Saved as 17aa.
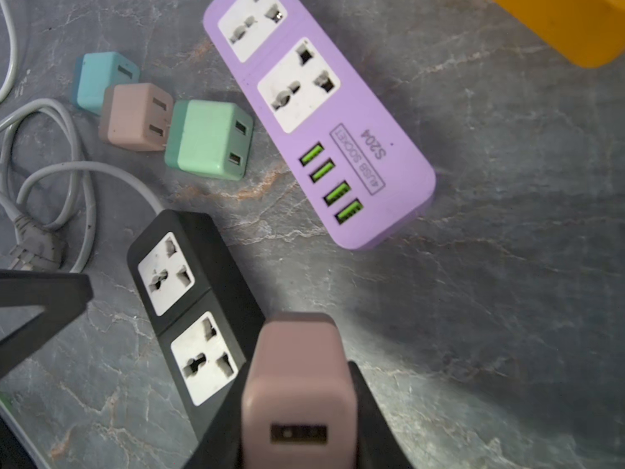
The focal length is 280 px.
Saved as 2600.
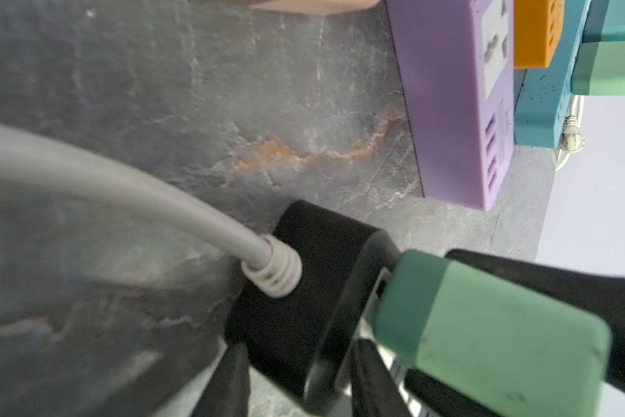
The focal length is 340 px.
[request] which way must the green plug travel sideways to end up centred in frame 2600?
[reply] Left
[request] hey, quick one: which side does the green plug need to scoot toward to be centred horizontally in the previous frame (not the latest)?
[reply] Right
